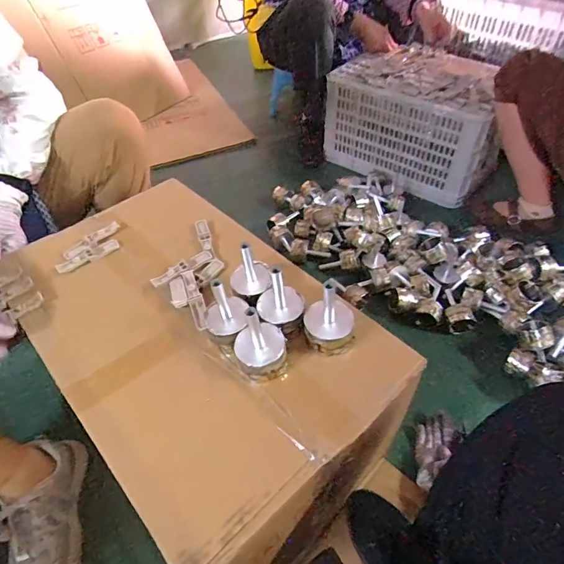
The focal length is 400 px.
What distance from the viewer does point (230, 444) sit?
17.91 inches

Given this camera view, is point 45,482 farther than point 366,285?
No

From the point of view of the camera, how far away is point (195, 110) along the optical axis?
190.0cm

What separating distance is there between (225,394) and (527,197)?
1.08m

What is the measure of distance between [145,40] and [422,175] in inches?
53.73

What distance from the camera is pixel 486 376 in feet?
2.80

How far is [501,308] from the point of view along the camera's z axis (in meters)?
0.97

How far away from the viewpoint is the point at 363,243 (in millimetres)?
1076

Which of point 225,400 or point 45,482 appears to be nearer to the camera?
point 225,400

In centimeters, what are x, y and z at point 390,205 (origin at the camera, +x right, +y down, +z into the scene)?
(33.0, -23.3, 122.8)

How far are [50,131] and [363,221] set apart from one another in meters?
0.78

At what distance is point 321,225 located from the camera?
116.7cm

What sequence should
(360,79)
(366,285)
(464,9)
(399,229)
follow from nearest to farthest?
(366,285), (399,229), (360,79), (464,9)

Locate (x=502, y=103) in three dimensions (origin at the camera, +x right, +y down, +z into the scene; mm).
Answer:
(644, -521, 1177)

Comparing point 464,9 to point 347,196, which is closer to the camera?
point 347,196

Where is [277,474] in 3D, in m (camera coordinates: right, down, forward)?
(-0.005, 0.206, 0.430)

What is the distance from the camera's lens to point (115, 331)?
581mm

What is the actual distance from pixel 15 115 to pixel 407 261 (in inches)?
35.84

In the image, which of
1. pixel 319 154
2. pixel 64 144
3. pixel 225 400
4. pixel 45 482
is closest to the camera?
pixel 225 400

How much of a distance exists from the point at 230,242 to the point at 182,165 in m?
0.69

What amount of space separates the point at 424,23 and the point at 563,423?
1.32 m

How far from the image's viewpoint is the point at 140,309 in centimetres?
60.6

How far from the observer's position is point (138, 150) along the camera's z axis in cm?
84.2
